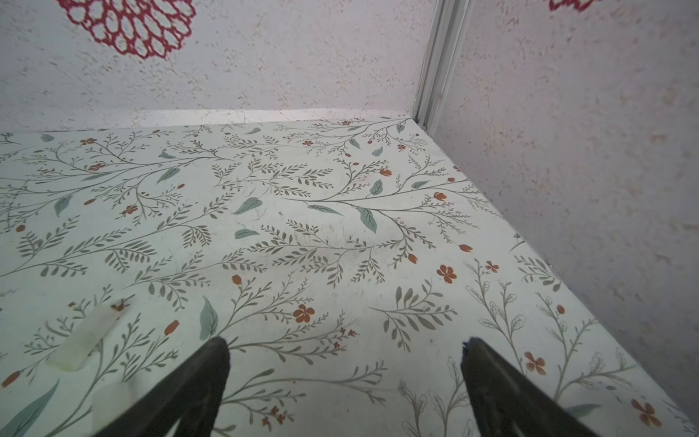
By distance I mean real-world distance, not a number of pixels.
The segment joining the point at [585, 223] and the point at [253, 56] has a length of 483 mm.
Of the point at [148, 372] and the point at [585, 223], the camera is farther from the point at [585, 223].
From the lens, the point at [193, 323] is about 175 mm away.
